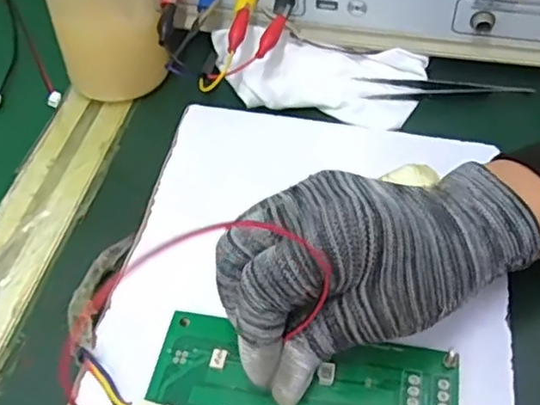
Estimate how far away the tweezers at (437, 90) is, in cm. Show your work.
Edges: (362, 92), (534, 92)
Real size parallel to the image plane ≈ 11.6 cm
Size in pixels = 534 - 362 = 172 px
Focal length ≈ 610 px
Depth = focal length * real size / size in pixels = 610 * 11.6 / 172 = 41.1 cm
